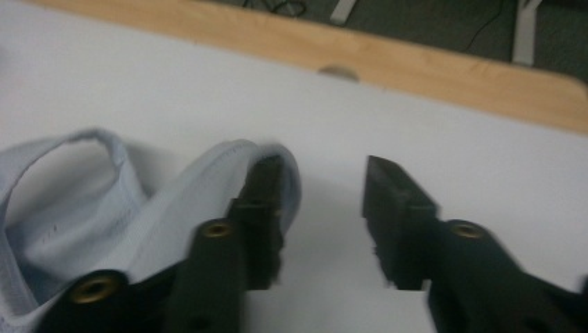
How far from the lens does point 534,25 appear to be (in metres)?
1.260

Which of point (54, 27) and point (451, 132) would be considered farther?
point (54, 27)

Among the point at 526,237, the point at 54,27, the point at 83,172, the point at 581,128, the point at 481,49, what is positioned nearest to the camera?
the point at 526,237

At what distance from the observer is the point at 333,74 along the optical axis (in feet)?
1.037

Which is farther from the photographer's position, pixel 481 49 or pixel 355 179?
pixel 481 49

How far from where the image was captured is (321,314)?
0.186 m

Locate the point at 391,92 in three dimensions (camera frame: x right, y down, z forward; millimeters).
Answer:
(91, -68, 279)

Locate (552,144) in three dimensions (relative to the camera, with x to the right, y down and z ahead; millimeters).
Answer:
(213, -17, 246)

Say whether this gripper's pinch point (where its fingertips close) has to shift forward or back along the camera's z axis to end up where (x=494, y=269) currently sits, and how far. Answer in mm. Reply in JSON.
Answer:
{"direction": "back", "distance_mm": 55}

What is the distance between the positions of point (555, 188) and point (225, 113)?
270 millimetres

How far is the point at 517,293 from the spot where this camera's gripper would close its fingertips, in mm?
69

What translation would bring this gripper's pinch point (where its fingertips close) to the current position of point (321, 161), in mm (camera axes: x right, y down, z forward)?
(13, -10, 128)

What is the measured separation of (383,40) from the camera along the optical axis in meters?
0.343

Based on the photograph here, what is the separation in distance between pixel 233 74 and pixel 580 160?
30.3cm

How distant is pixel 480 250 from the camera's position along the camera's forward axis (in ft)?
0.208

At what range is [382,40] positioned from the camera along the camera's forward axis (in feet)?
1.126

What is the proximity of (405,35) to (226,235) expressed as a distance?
141.2 cm

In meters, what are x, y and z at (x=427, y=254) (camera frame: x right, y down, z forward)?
(0.034, 0.022, 0.075)

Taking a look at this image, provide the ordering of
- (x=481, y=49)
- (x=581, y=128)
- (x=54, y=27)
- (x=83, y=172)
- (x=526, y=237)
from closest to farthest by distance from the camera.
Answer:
(x=526, y=237) < (x=83, y=172) < (x=581, y=128) < (x=54, y=27) < (x=481, y=49)

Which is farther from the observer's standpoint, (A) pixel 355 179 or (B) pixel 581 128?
(B) pixel 581 128

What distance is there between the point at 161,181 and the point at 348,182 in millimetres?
145

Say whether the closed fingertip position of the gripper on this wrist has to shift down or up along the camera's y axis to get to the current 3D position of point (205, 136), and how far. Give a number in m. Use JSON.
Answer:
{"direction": "up", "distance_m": 0.032}

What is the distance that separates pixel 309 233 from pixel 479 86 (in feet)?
0.781

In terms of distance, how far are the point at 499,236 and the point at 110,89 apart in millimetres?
348

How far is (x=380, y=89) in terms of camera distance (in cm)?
28.0

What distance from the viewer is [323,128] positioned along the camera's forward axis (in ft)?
0.844

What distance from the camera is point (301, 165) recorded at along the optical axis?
0.785 feet
